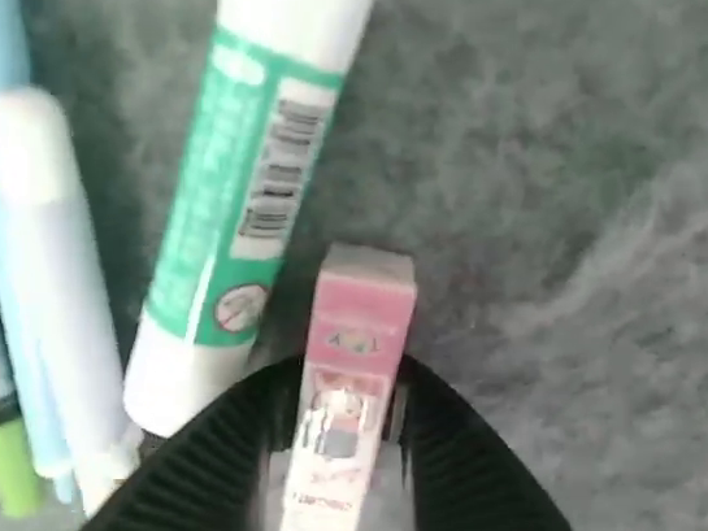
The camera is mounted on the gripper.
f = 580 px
Based on this photo, what's the distance between the spot at pixel (448,105) and the spot at pixel (589,162), in cm?

2.6 cm

Check whether the spot at pixel (522,410) lies at a greater depth than the spot at pixel (589,162). Return a boolean.

true

Depth reading at the spot at pixel (44,103), in cm?

9.0 cm

How far is the spot at pixel (122,291) from me, looking through this camera, in cm?

11.6 cm

Report the depth value at the spot at pixel (47,396). I need it in cm.

11.7 cm

